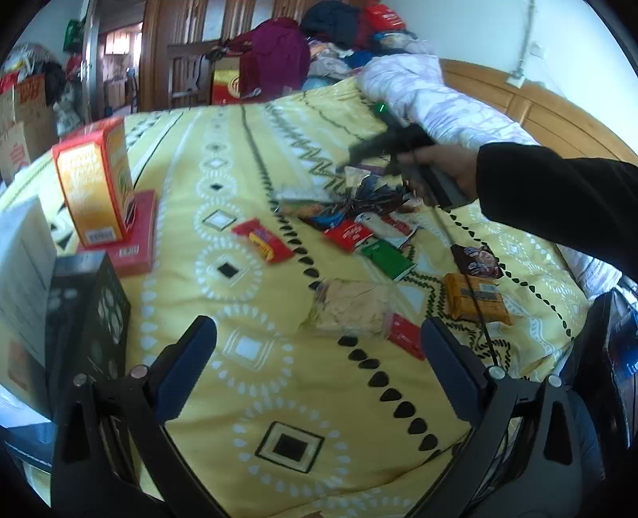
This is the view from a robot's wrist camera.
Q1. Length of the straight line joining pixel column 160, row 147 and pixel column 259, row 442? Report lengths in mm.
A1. Roughly 650 mm in a straight line.

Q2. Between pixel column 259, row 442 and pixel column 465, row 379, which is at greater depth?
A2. I'd go with pixel column 259, row 442.

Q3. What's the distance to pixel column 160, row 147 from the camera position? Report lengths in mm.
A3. About 493 mm from the camera.

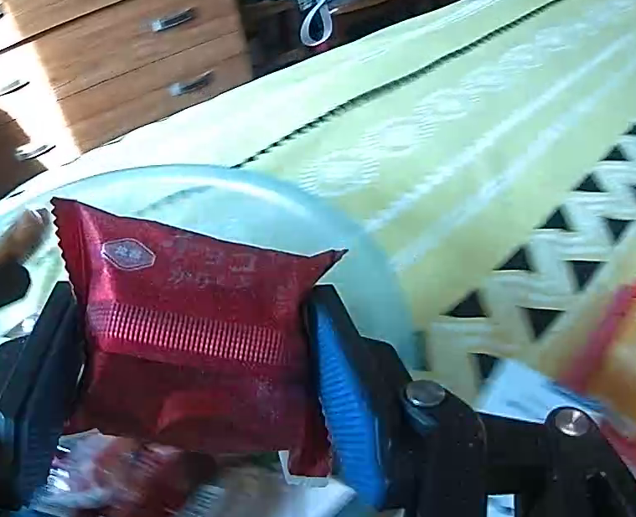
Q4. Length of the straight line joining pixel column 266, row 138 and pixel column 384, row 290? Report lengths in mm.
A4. Roughly 370 mm in a straight line.

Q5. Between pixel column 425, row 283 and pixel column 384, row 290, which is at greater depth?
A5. I'd go with pixel column 425, row 283.

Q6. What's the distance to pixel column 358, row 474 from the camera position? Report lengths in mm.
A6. About 86 mm from the camera.

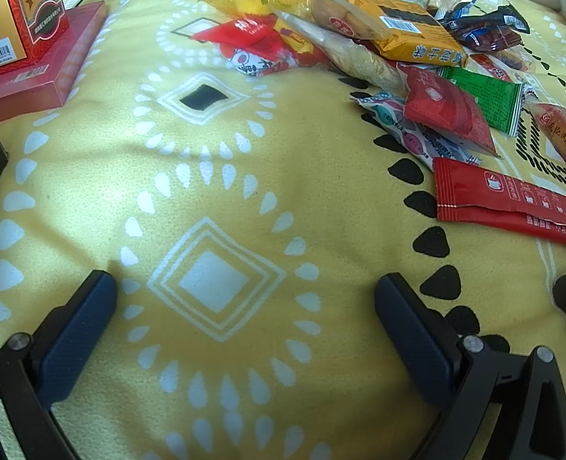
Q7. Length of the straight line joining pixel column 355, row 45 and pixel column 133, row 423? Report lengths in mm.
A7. Roughly 200 mm in a straight line.

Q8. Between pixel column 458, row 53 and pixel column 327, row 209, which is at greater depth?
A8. I'd go with pixel column 458, row 53.

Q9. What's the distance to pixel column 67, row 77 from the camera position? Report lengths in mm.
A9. About 147 mm from the camera.

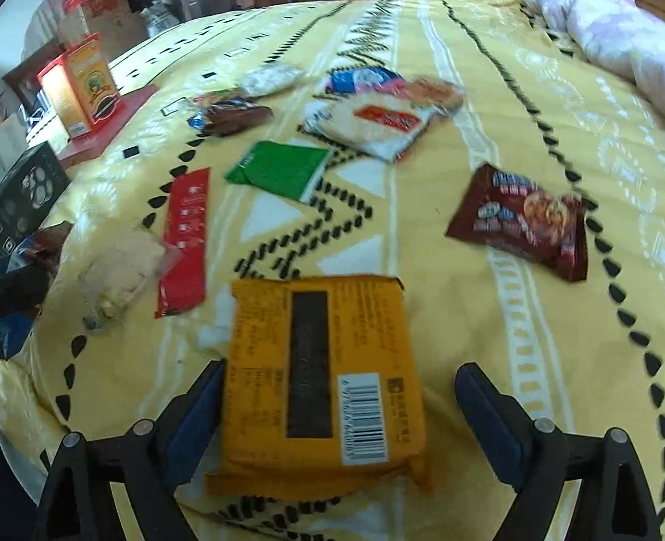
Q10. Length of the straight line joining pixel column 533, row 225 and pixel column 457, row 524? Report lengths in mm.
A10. Roughly 150 mm in a straight line.

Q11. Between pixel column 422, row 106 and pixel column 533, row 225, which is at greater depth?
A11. I'd go with pixel column 422, row 106.

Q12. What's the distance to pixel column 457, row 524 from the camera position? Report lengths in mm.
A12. About 72 mm from the camera.

